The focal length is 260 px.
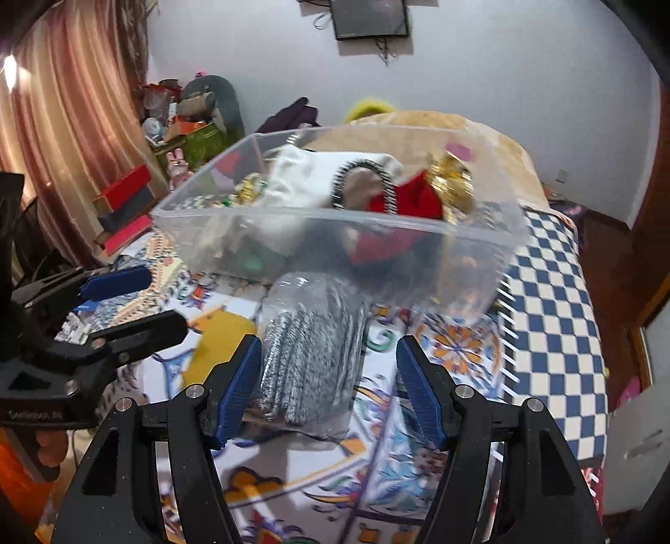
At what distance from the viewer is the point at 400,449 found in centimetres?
10.8

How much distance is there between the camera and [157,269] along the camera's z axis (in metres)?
0.256

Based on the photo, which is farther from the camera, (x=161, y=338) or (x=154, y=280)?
(x=154, y=280)

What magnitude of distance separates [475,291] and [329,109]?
5.259ft

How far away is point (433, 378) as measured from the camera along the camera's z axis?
0.265 ft

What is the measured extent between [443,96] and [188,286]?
1540mm

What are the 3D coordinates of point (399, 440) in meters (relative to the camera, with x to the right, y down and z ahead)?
(0.037, 0.084, 0.111)

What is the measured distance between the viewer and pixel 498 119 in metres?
1.034

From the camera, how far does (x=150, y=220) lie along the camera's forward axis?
777 mm

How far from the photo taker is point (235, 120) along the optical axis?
142.4cm

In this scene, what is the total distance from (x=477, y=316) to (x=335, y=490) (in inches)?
5.17

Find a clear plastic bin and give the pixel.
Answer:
[293, 222]

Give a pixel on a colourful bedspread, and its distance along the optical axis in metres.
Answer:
(545, 293), 0.147 metres

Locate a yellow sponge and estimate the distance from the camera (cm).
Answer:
[218,347], 13.0 cm

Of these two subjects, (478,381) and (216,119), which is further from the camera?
(216,119)

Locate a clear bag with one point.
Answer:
(310,356)

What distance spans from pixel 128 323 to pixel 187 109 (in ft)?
6.305

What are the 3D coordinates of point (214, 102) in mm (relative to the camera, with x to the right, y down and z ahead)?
(-746, -1156, 1303)

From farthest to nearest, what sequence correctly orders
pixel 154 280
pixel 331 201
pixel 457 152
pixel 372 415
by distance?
1. pixel 154 280
2. pixel 457 152
3. pixel 331 201
4. pixel 372 415

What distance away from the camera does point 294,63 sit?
1155mm

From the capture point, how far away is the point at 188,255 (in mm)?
209

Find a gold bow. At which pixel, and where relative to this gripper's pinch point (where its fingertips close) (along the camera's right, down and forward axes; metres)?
(454, 184), offset (0.068, -0.087, -0.007)
